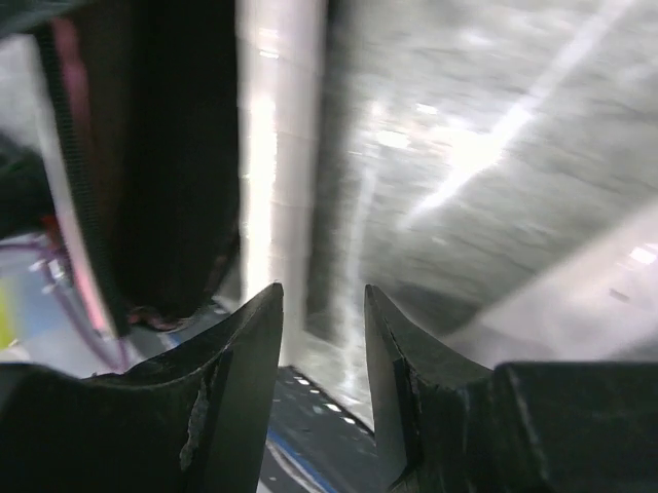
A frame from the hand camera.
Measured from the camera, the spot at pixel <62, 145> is 5.1 inches away.
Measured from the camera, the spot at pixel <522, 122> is 4.4 inches away.
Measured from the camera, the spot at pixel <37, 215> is 14.1 inches away.
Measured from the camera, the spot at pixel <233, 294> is 9.1 inches away.
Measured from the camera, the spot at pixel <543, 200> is 4.5 inches away.
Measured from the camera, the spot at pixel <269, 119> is 5.4 inches away.
